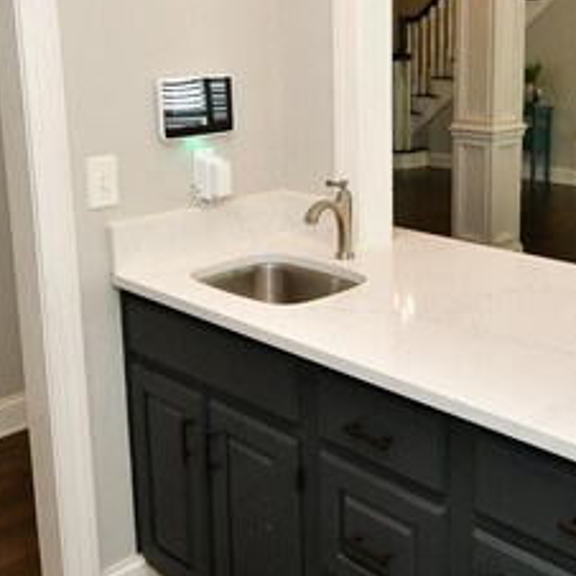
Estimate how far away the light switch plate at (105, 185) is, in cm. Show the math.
Opposite edges: (100, 155), (104, 209)
Actual size ≈ 13.7 cm
Size in pixels = √((104 - 100)² + (209 - 155)²) = 54 px
Focal length ≈ 880 px
Depth = focal length · actual size / size in pixels = 880 · 13.7 / 54 = 223.3 cm
